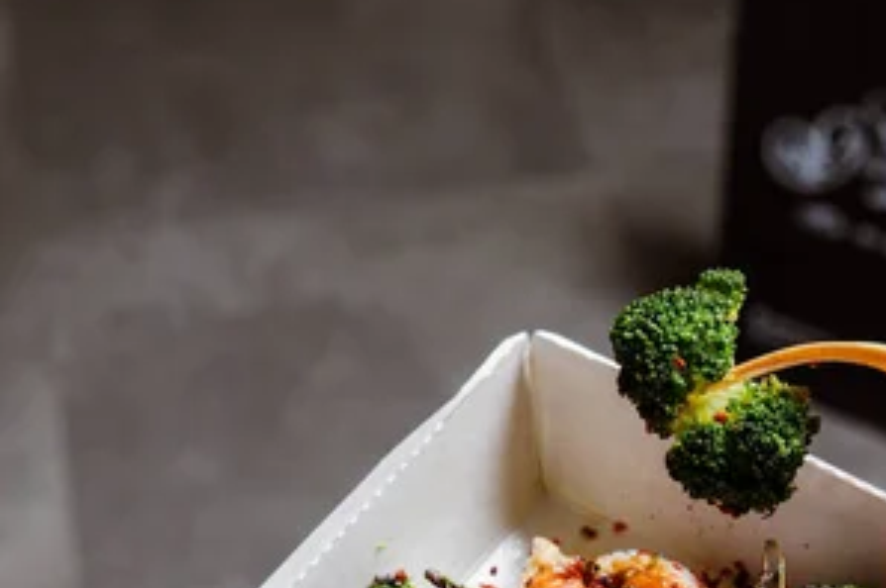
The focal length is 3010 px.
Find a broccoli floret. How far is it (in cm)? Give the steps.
Pixel: (676, 343)
Edge pixels: (634, 402), (729, 271)
Apparent size = sqrt((729 - 634)^2 + (402 - 271)^2) = 162 px
Actual size: about 3.7 cm
Distance from the camera = focal length * actual size / apparent size = 3010 * 3.7 / 162 = 68.7 cm
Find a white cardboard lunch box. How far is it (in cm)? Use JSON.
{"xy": [593, 503], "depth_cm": 78.0}
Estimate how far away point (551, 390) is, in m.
0.760
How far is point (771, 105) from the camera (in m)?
1.121
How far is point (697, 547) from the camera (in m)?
0.770
